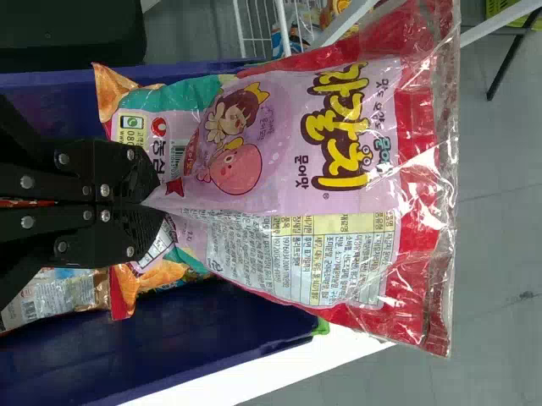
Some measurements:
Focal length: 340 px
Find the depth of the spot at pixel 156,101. The depth is 19.5 cm.
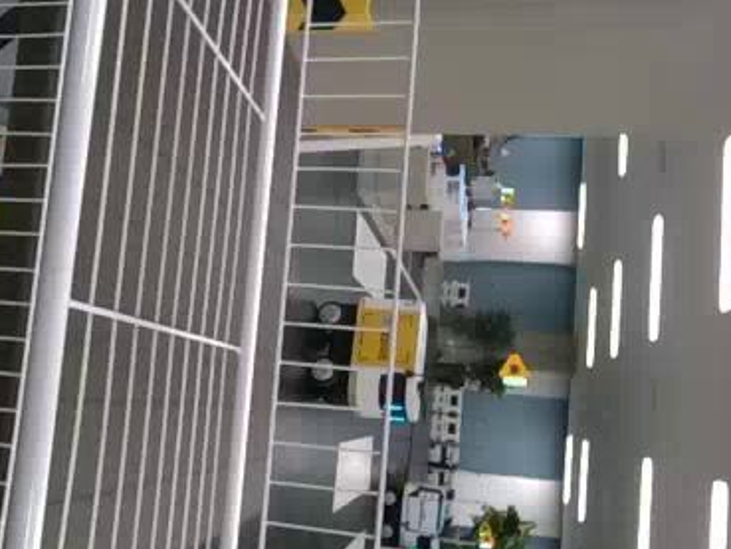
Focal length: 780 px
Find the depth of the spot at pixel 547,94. The depth is 203.3 cm.
